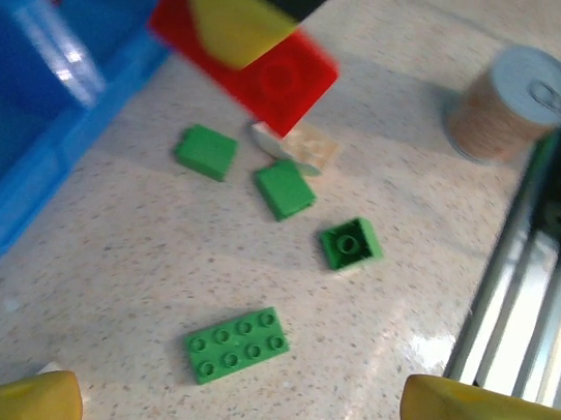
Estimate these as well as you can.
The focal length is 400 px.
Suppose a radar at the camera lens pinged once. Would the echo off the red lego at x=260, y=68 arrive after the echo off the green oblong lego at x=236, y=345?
No.
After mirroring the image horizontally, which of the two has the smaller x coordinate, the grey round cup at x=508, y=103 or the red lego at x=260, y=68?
The grey round cup.
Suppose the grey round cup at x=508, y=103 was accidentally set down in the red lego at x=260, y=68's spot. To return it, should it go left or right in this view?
Right.
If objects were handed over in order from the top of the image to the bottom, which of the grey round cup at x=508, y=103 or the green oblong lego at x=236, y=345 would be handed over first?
The grey round cup.
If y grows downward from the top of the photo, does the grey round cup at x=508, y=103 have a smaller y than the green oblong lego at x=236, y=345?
Yes.
